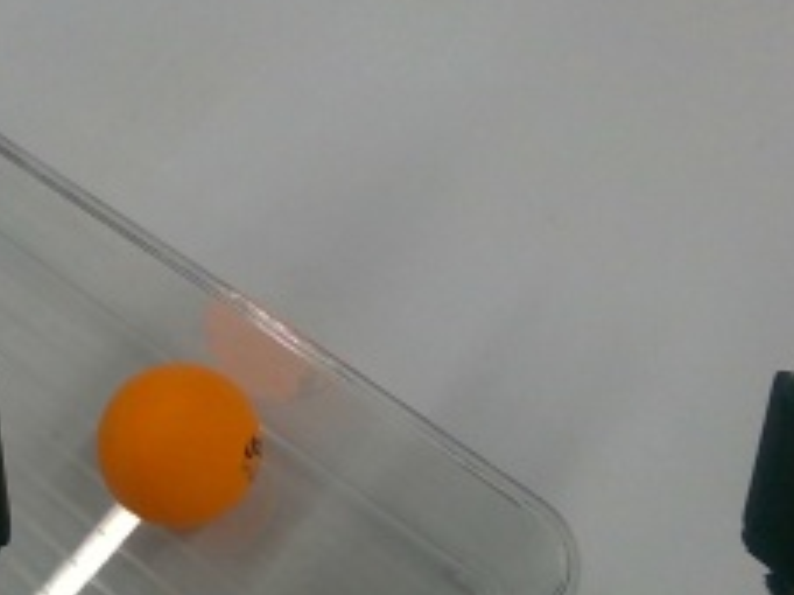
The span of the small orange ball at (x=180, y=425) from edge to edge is 3.8 centimeters.
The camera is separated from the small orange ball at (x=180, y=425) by 17.8 centimeters.
